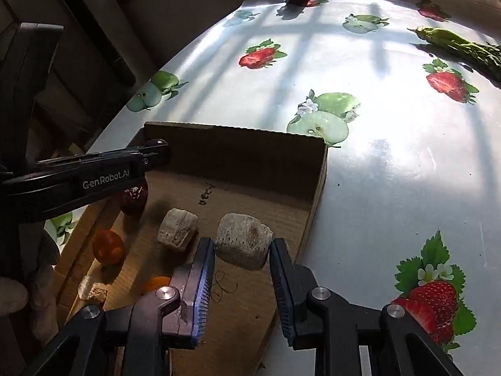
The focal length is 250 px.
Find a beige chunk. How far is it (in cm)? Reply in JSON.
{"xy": [178, 228], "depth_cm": 18.3}
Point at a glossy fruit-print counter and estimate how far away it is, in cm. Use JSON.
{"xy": [407, 150], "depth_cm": 18.1}
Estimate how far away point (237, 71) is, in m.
0.336
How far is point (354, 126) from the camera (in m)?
0.215
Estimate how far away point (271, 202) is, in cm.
19.8
